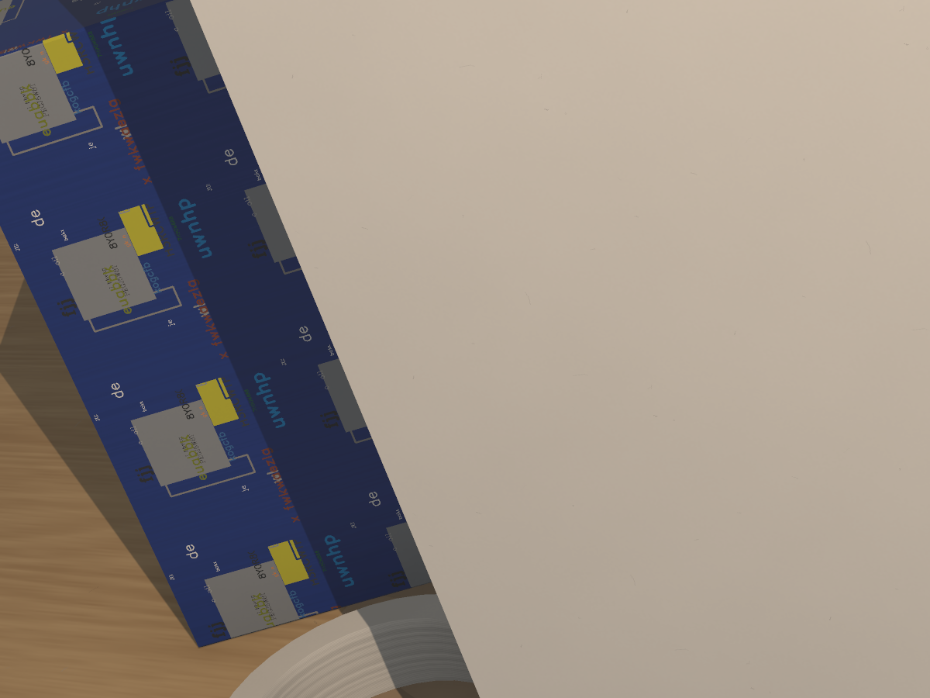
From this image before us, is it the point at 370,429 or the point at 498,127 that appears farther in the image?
the point at 370,429

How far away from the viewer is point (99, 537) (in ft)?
3.155

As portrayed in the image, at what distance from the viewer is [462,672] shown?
0.800m

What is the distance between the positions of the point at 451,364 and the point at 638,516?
55mm

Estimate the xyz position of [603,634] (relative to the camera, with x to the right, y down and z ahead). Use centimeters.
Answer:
(3.2, 6.7, 61.7)

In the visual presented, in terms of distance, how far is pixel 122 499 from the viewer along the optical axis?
982mm

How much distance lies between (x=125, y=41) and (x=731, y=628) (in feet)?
0.907

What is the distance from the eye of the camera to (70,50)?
771 mm

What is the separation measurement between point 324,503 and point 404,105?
30.8 cm

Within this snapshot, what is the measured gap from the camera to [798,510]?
1.904 ft

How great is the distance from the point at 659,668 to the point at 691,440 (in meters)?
0.067

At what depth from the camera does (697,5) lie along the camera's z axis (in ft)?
1.710

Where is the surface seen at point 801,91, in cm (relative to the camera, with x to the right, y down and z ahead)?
(6.7, -5.1, 52.4)

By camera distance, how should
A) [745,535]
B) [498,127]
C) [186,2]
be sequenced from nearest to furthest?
1. [498,127]
2. [745,535]
3. [186,2]

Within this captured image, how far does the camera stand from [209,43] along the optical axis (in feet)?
1.838

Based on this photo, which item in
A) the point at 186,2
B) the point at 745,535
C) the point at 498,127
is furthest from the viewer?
the point at 186,2

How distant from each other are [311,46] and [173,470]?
1.013ft

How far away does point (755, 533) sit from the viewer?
1.927ft

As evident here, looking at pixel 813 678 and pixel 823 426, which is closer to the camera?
pixel 823 426

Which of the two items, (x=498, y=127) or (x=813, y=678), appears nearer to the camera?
(x=498, y=127)

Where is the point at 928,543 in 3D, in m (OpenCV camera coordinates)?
(0.101, 0.042, 0.575)

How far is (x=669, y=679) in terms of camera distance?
0.618 meters
